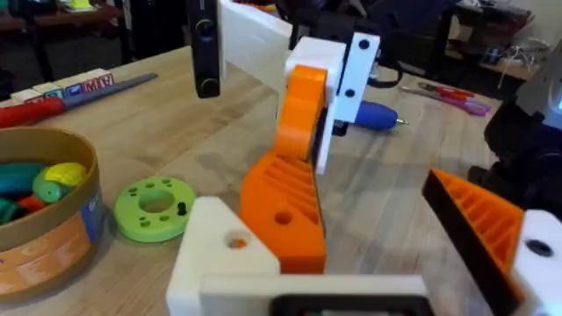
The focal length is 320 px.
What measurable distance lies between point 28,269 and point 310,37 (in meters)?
0.281

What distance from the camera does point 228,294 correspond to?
87mm

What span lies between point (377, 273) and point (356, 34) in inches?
9.62

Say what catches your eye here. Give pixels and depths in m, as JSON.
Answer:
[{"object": "holder", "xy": [129, 207], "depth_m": 0.347}]

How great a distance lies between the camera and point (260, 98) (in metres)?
0.641

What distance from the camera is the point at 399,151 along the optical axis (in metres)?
0.547

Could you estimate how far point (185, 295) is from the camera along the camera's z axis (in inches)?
3.57

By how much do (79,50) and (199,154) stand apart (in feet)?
9.956

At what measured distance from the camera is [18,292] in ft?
0.838

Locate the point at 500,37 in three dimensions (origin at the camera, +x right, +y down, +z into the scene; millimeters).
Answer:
(1178, -657, 1692)

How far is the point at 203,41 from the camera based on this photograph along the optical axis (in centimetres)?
32.5

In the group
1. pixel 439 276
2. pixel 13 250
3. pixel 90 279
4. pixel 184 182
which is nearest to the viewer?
pixel 13 250

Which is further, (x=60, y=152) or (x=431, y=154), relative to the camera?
(x=431, y=154)

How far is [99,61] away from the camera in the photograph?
2693mm

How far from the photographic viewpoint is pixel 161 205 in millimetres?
372

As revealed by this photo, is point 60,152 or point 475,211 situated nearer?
point 475,211

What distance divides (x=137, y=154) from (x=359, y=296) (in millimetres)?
433

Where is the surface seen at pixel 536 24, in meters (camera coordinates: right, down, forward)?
(1.427, -0.760, 1.771)
